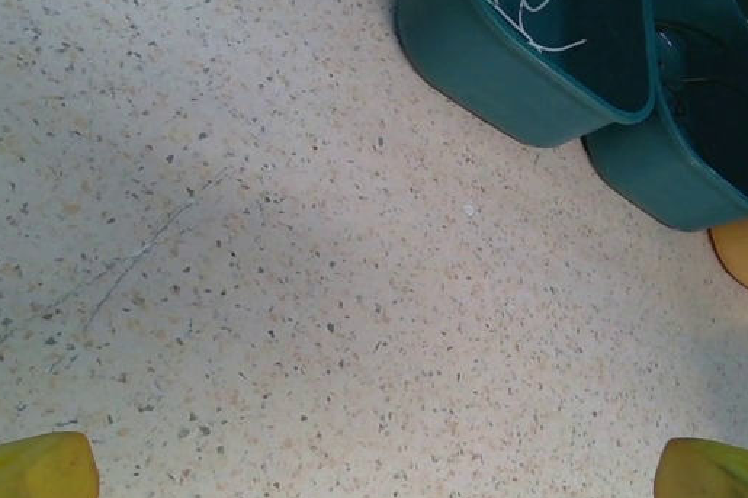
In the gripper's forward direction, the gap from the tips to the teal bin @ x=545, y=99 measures 246 millimetres.
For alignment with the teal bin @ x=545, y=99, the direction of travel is right.
